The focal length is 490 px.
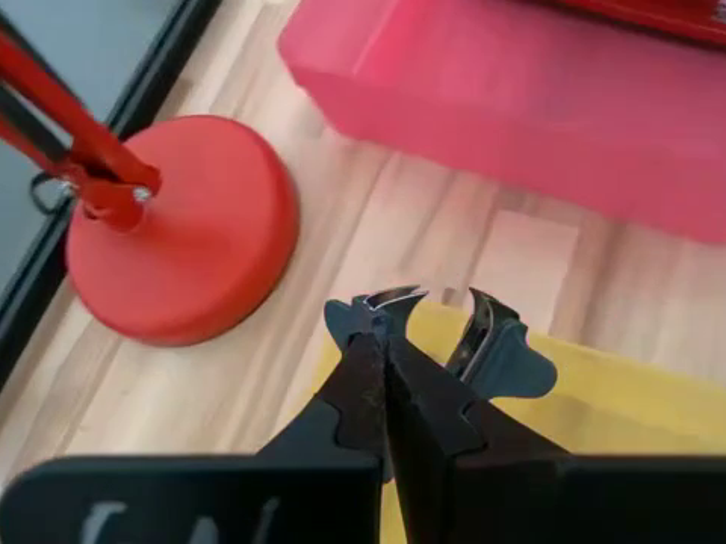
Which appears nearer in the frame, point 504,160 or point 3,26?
point 3,26

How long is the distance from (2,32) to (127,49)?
0.204m

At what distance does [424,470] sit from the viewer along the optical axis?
0.233 feet

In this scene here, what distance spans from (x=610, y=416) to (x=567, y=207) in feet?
0.339

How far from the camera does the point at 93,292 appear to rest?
0.829 ft

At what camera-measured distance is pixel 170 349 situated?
0.267m

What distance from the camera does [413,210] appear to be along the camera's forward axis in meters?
0.277

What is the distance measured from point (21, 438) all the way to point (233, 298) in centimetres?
14.7

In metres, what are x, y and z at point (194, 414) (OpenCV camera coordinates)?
(-0.088, 0.074, 0.249)

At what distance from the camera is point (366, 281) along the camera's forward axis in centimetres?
26.5

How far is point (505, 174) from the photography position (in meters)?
0.262

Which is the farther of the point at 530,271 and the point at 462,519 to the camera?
the point at 530,271

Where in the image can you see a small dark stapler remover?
(495, 336)

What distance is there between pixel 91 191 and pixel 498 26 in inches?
10.14

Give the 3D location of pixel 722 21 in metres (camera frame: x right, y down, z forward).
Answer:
(0.186, -0.130, 0.262)

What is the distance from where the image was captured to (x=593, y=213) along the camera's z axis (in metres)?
0.248

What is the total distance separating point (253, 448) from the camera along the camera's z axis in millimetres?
238

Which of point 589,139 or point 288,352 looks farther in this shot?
point 288,352
